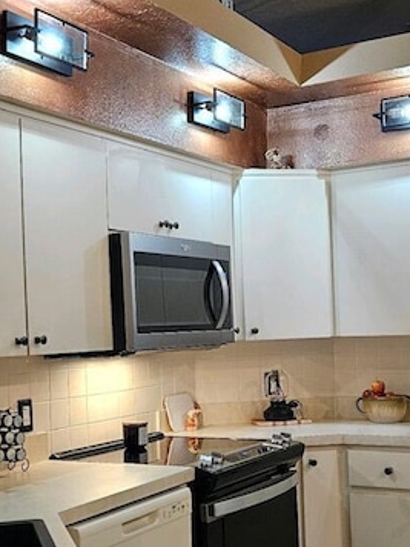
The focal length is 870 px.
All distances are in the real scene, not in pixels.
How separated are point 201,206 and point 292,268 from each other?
59 centimetres

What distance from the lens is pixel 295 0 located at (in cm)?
405

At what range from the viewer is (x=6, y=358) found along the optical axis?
3.07 metres

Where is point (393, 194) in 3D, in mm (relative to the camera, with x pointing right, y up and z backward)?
(852, 352, -4027)

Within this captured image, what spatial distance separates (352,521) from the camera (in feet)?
12.2

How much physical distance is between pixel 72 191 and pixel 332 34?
2.18m

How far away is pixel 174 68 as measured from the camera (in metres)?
3.65

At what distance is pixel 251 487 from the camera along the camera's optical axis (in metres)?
3.12

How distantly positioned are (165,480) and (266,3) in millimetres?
2351

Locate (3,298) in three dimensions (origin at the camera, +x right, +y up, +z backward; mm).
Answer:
(-611, -78, -2634)

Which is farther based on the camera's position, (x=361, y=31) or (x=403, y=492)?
(x=361, y=31)

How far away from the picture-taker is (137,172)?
3.30m

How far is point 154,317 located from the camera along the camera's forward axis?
10.5 ft

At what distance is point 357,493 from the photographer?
3.70 metres

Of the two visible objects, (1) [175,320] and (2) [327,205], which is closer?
(1) [175,320]

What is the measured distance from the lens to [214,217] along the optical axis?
381 cm

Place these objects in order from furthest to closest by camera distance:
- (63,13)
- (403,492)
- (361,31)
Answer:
(361,31), (403,492), (63,13)

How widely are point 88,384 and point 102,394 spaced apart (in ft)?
0.32

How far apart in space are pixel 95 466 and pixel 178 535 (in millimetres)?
411

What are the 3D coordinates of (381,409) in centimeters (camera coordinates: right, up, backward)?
(82, -63, -406)

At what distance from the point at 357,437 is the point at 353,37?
2.16 meters

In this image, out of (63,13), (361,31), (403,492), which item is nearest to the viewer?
(63,13)

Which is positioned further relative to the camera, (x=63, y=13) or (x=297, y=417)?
(x=297, y=417)
